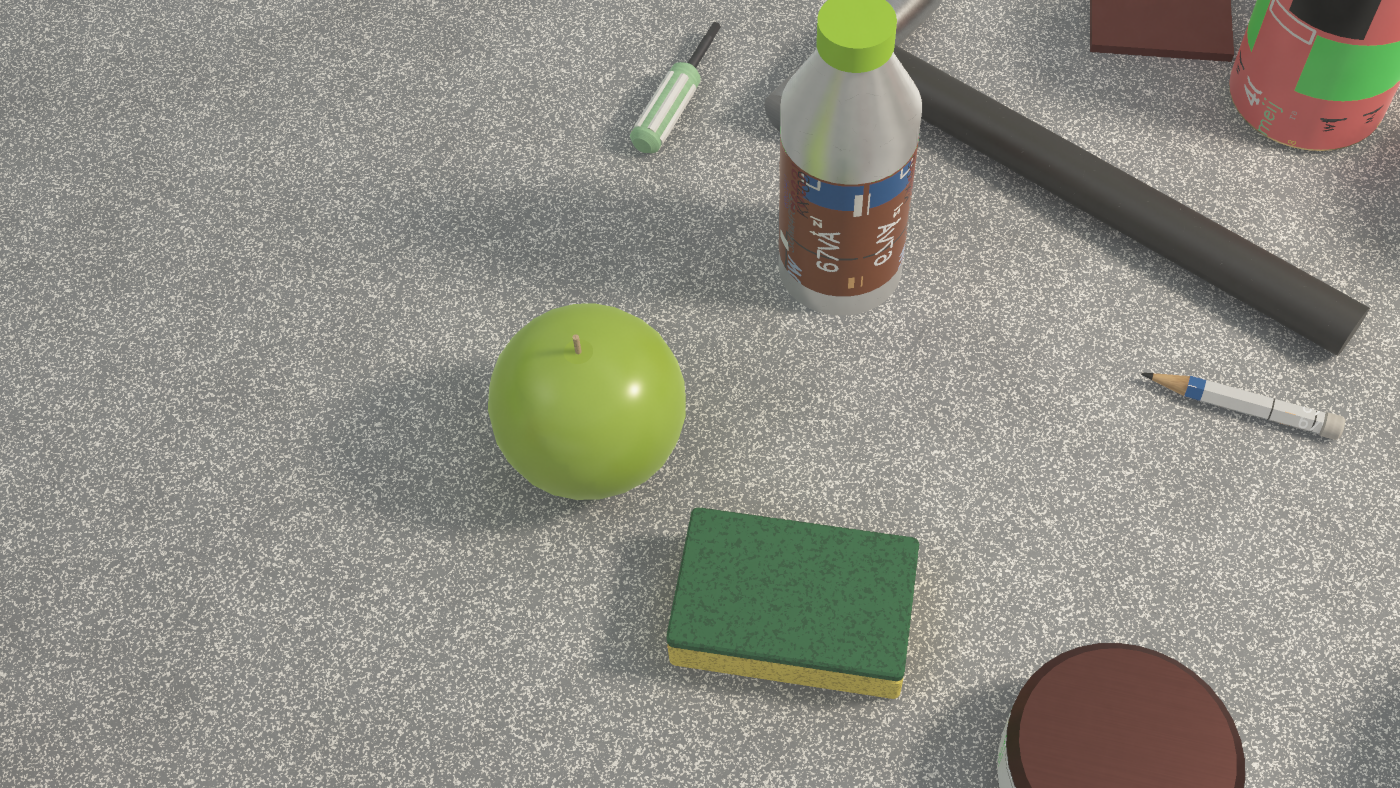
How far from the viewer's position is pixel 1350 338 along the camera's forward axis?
0.689 metres

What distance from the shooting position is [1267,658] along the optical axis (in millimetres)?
618

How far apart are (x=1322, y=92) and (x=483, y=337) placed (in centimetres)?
39.7

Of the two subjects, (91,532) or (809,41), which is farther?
(809,41)

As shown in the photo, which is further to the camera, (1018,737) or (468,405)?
(468,405)

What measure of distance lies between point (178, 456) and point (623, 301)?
207 mm

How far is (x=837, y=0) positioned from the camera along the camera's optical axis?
0.601 m

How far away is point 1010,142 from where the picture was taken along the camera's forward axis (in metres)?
0.734

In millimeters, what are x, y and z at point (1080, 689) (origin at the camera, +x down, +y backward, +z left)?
(108, -578, -140)

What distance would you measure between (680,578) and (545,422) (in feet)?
0.265

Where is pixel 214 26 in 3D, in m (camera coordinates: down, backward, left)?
(-0.192, -0.823, 0.254)

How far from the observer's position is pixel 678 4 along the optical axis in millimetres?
819

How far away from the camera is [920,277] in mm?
722

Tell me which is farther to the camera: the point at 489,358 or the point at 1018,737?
the point at 489,358

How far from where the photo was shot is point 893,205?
65.5 cm

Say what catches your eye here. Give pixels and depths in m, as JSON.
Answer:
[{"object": "hammer", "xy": [1120, 199], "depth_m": 0.712}, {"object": "pencil", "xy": [1253, 404], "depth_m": 0.669}]

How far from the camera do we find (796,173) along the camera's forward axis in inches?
25.36

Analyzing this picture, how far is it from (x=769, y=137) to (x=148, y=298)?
0.996 feet
